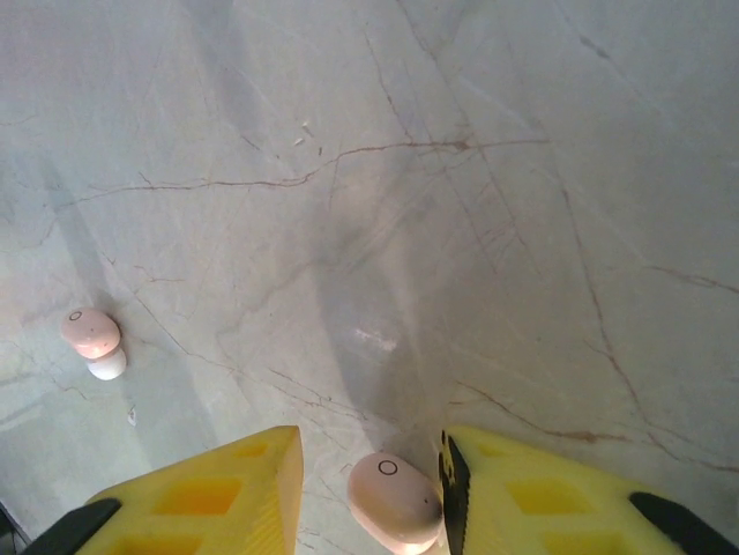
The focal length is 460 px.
Along the direction of approach, how far does the earbud @ (x=90, y=332) lie ahead of the tips?
a. 19 centimetres
b. 6 centimetres
c. 3 centimetres
d. 11 centimetres
b. 6 centimetres
gripper to the earbud @ (x=90, y=332): go left or go right?
a. left
b. right
a. left
